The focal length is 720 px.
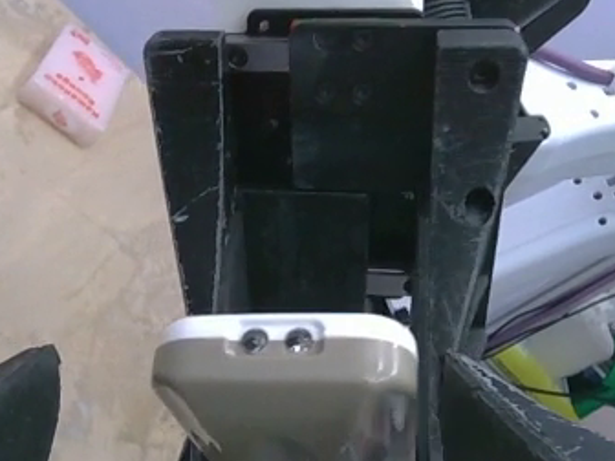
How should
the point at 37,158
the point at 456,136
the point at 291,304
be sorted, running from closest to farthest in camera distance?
the point at 456,136
the point at 291,304
the point at 37,158

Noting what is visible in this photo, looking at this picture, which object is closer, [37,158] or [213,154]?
[213,154]

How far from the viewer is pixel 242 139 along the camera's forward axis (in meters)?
0.21

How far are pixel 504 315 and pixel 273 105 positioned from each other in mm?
695

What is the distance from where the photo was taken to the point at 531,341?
3.390 feet

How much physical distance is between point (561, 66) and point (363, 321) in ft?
0.98

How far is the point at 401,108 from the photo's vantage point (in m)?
0.20

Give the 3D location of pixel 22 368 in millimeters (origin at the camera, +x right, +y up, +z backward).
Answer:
(-52, -25, -127)

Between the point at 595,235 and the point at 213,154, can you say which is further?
the point at 595,235

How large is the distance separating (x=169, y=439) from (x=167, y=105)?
1.182ft

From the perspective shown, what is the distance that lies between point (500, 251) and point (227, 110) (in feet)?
1.11

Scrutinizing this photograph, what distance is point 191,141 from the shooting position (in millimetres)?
190

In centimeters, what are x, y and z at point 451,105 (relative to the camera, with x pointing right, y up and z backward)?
(3.6, 3.1, -18.1)

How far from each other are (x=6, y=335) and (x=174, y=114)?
0.31 m

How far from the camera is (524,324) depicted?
0.85 m

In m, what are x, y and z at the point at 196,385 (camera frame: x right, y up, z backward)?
(-0.020, -0.027, -0.125)

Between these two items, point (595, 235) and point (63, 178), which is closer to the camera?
point (595, 235)

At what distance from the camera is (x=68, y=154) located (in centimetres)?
58.3

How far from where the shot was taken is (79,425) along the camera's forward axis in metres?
0.45

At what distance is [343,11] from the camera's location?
199 mm

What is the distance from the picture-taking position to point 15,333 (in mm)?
446

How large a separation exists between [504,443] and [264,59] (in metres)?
0.13

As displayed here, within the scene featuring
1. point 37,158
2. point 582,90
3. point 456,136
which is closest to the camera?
point 456,136
